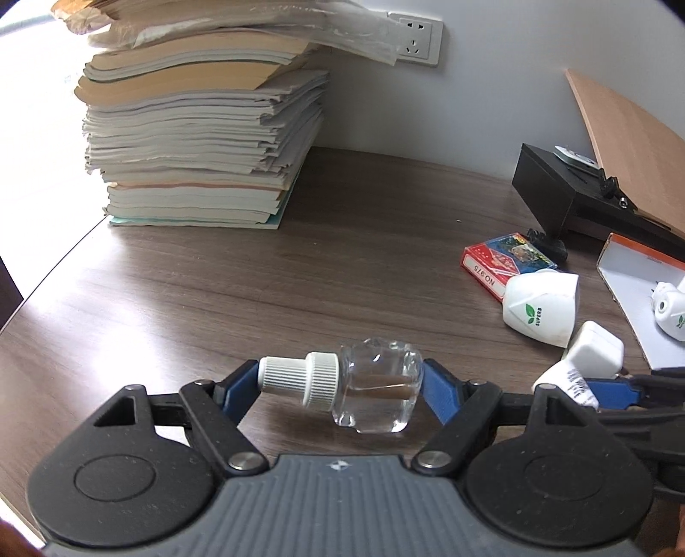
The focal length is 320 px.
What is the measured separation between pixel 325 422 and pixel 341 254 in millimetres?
153

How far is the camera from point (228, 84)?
201 millimetres

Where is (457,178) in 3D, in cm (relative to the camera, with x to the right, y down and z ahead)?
(17.7, -17.3, 44.5)

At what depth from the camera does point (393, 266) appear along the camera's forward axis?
0.27 m

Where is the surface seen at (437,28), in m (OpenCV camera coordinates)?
(0.146, -0.399, 0.344)

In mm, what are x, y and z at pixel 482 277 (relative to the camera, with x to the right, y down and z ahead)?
(120, -12, 253)

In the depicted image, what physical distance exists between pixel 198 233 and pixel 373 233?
0.17m

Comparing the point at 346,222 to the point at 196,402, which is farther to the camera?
the point at 346,222

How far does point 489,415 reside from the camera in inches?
3.10

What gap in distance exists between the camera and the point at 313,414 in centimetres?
16.5

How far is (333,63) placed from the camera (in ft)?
1.36

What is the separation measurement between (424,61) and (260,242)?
0.38 metres

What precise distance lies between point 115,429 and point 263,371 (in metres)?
0.08

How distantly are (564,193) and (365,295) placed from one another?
0.925 ft

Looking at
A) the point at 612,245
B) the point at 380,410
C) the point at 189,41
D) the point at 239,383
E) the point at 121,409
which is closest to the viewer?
the point at 121,409

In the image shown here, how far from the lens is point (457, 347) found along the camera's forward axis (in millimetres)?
207

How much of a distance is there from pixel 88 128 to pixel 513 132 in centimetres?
59.3

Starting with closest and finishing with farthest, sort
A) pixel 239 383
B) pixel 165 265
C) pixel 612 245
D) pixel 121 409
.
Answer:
pixel 121 409
pixel 239 383
pixel 165 265
pixel 612 245

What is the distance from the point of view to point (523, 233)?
33.9cm

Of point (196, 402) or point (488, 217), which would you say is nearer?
point (196, 402)

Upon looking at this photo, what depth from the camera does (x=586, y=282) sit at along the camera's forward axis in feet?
0.91

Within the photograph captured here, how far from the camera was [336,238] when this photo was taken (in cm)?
29.4

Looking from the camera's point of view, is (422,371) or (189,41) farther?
(189,41)
